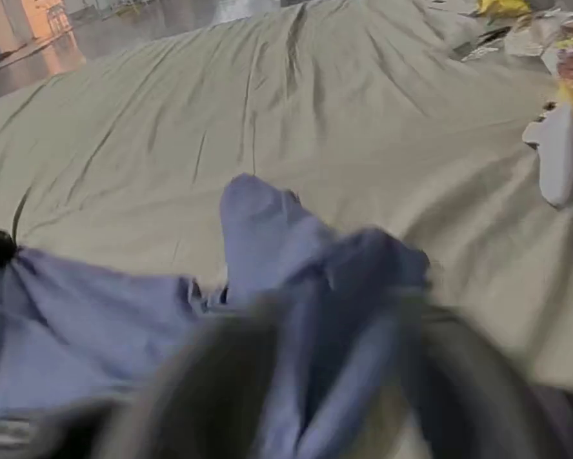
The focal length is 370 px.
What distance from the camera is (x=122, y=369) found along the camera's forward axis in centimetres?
23.7

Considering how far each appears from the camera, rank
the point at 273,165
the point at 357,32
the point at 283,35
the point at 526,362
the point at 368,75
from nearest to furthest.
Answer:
the point at 526,362
the point at 273,165
the point at 368,75
the point at 357,32
the point at 283,35

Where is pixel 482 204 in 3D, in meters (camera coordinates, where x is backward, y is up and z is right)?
(-0.297, 0.016, 0.174)

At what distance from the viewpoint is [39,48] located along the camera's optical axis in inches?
191.73

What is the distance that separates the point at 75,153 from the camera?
21.95 inches

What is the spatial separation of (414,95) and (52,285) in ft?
1.616

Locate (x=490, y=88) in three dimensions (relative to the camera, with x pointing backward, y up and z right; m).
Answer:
(-0.408, 0.179, 0.271)

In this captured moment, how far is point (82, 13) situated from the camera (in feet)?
17.932

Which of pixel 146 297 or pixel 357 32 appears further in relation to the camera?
pixel 357 32

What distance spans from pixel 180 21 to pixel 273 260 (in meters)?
4.097

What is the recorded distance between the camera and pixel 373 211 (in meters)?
0.329

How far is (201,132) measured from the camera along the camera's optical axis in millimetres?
503

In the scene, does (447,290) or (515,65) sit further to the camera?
(515,65)

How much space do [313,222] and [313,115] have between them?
223 millimetres

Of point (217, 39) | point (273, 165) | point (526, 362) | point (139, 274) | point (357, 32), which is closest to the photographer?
point (526, 362)

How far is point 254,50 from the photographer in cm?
69.0

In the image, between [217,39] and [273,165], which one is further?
[217,39]

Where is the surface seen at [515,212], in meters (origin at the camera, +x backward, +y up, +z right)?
(-0.282, 0.007, 0.200)

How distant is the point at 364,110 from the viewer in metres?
0.444

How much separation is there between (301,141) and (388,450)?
34.0 centimetres

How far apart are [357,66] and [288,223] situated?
1.169 feet

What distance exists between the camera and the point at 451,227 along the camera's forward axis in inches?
11.52

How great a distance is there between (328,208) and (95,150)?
0.421 meters
